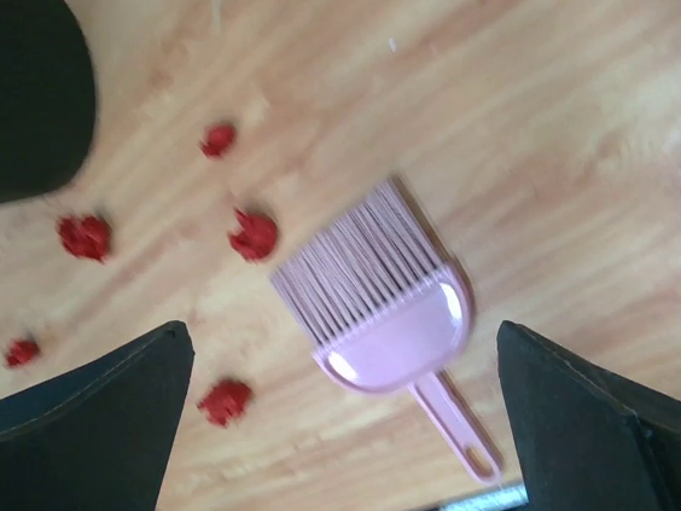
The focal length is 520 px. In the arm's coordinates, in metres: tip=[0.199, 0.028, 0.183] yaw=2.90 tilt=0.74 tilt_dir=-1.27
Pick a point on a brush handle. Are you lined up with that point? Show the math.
Brush handle: at (429, 388)
Where the gripper would land if lowered vertically: (465, 224)
Error right in the picture ≈ -0.018 m
Error up in the picture ≈ -0.110 m
Picture right, in the arm's axes = (cos(yaw), sin(yaw)) = (cos(2.90), sin(2.90)) = (-0.971, 0.239)
Picture up, in the arm's axes = (-sin(yaw), cos(yaw)) = (-0.239, -0.971)
Move = error right × picture right + error up × picture up = -0.018 × (-0.971, 0.239) + (-0.110) × (-0.239, -0.971) = (0.044, 0.103) m
New position = tip + move = (0.199, 0.028) + (0.044, 0.103) = (0.243, 0.131) m
Distance to move = √(0.044² + 0.103²) = 0.112 m
Lined up (within 0.02 m)? 0.112 ≥ 0.02, so no
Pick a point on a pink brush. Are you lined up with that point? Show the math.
Pink brush: at (372, 290)
Where the gripper would land if lowered vertically: (465, 224)
Error right in the picture ≈ -0.059 m
Error up in the picture ≈ -0.048 m
Picture right, in the arm's axes = (cos(yaw), sin(yaw)) = (cos(2.90), sin(2.90)) = (-0.971, 0.239)
Picture up, in the arm's axes = (-sin(yaw), cos(yaw)) = (-0.239, -0.971)
Move = error right × picture right + error up × picture up = -0.059 × (-0.971, 0.239) + (-0.048) × (-0.239, -0.971) = (0.069, 0.033) m
New position = tip + move = (0.199, 0.028) + (0.069, 0.033) = (0.268, 0.061) m
Distance to move = √(0.069² + 0.033²) = 0.076 m
Lined up (within 0.02 m)? 0.076 ≥ 0.02, so no
